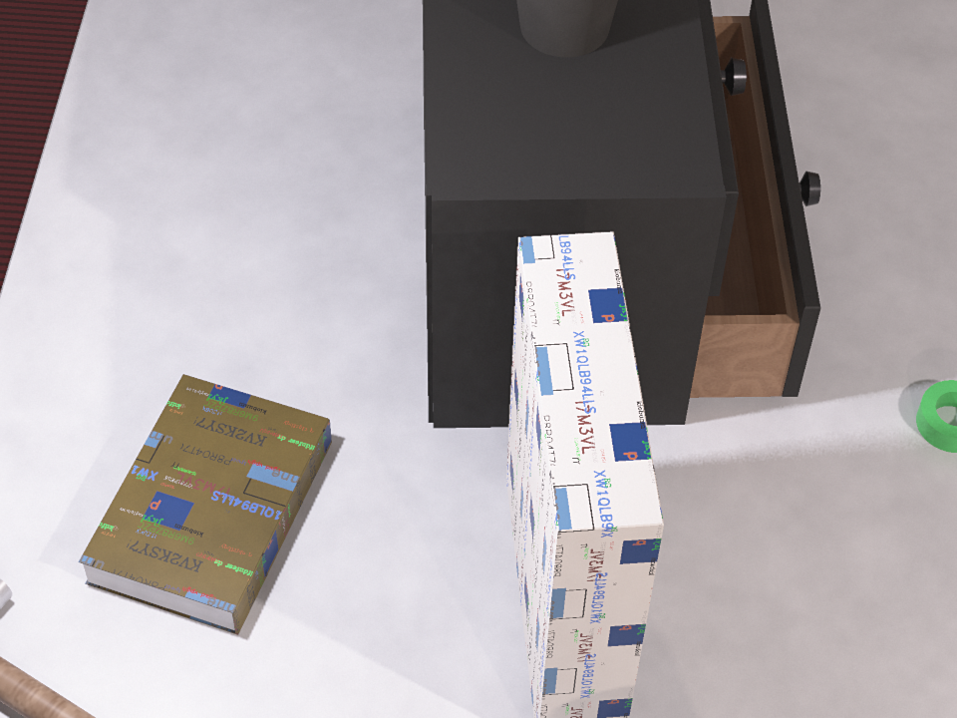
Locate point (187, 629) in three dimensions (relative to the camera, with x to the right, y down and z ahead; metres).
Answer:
(-0.202, 0.188, 1.315)

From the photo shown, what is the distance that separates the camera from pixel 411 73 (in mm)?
1642

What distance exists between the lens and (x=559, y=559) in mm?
1069

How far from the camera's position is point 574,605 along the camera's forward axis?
43.86 inches

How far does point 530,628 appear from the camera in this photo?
1260mm

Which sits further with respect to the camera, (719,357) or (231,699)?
(719,357)

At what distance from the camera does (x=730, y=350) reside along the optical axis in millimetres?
1381

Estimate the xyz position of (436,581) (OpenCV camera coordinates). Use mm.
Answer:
(-30, 158, 1341)

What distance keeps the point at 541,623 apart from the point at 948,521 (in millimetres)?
367

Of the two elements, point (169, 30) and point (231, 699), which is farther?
point (169, 30)

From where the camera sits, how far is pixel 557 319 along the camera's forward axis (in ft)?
3.715

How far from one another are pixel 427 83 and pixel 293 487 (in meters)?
0.303

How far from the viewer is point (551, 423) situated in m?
1.087

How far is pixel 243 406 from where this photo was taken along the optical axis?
139.1cm

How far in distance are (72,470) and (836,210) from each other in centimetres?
64.9

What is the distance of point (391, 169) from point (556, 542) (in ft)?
1.950

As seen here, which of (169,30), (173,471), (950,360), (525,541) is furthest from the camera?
(169,30)
